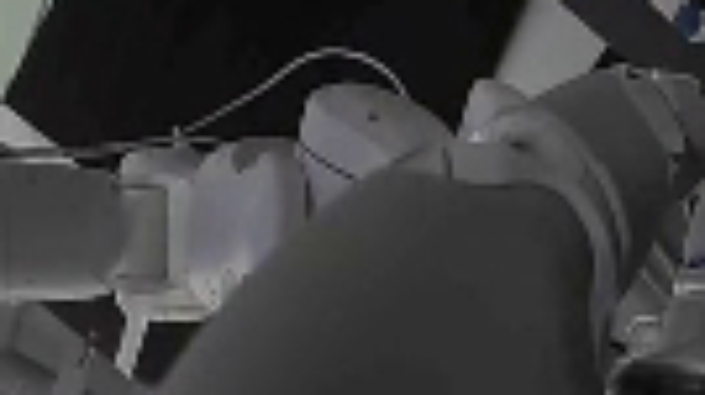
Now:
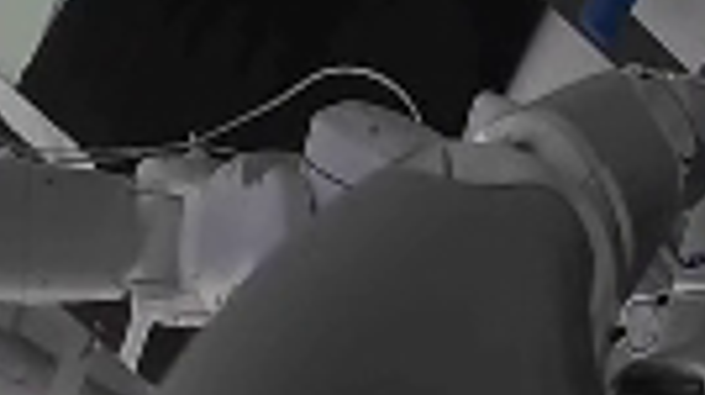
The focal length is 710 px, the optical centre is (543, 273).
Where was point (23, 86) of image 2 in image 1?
[10, 98]
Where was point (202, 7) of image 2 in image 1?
[186, 8]
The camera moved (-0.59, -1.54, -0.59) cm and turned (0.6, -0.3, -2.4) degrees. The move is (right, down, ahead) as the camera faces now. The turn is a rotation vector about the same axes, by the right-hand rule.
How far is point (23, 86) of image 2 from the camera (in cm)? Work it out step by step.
Match in image 1: (10, 98)
Lens distortion: too large to triangulate
Depth ≈ 131.1 cm
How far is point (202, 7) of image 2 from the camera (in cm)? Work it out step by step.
Match in image 1: (186, 8)
Lens distortion: too large to triangulate
Depth ≈ 140.2 cm
